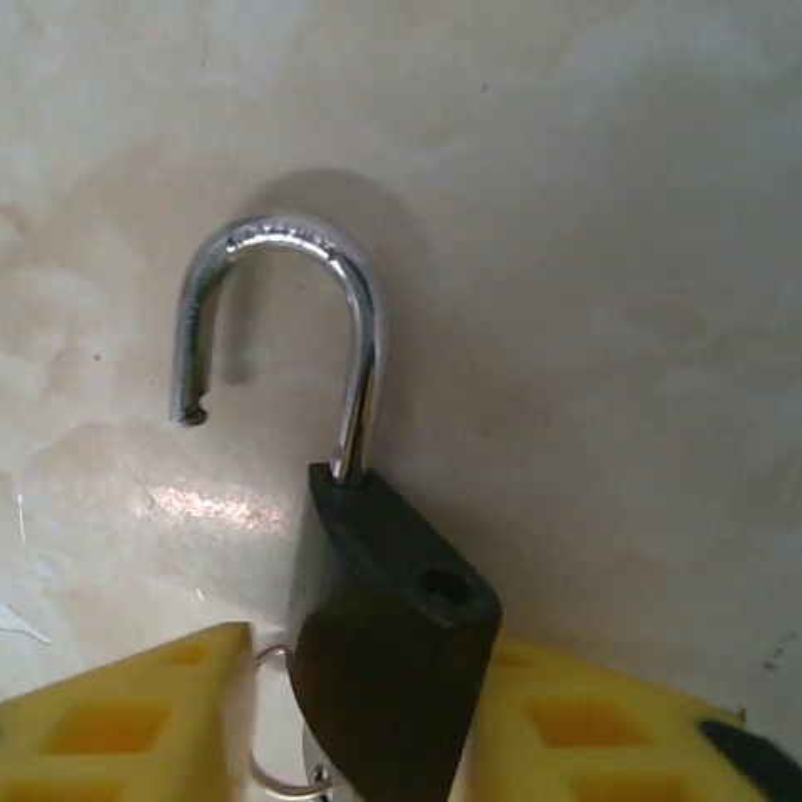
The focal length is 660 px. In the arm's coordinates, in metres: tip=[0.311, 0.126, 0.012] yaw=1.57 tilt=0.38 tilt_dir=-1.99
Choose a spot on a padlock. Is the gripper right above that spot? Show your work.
Padlock: pixel (390, 644)
Going straight down, the gripper lands at: (350, 656)
Gap right in the picture ≈ 0.011 m
Gap up in the picture ≈ 0.017 m
Picture right, in the arm's axes = (cos(yaw), sin(yaw)) = (cos(1.57), sin(1.57)) = (0.001, 1.000)
Picture up, in the arm's axes = (-sin(yaw), cos(yaw)) = (-1.000, 0.001)
Move = gap right × picture right + gap up × picture up = 0.011 × (0.001, 1.000) + 0.017 × (-1.000, 0.001) = (-0.017, 0.011) m
Target = tip + move = (0.311, 0.126) + (-0.017, 0.011) = (0.294, 0.137) m
Length of the move = √((-0.017)² + 0.011²) = 0.02025 m
Lined up (within 0.02 m)? 0.02025 ≥ 0.02, so no
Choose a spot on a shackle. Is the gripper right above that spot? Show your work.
Shackle: pixel (288, 231)
Going straight down, the gripper lands at: (350, 656)
Gap right in the picture ≈ -0.007 m
Gap up in the picture ≈ 0.058 m
Picture right, in the arm's axes = (cos(yaw), sin(yaw)) = (cos(1.57), sin(1.57)) = (0.001, 1.000)
Picture up, in the arm's axes = (-sin(yaw), cos(yaw)) = (-1.000, 0.001)
Move = gap right × picture right + gap up × picture up = -0.007 × (0.001, 1.000) + 0.058 × (-1.000, 0.001) = (-0.058, -0.007) m
Target = tip + move = (0.311, 0.126) + (-0.058, -0.007) = (0.253, 0.119) m
Length of the move = √((-0.058)² + (-0.007)²) = 0.058 m
Lined up (within 0.02 m)? 0.058 ≥ 0.02, so no
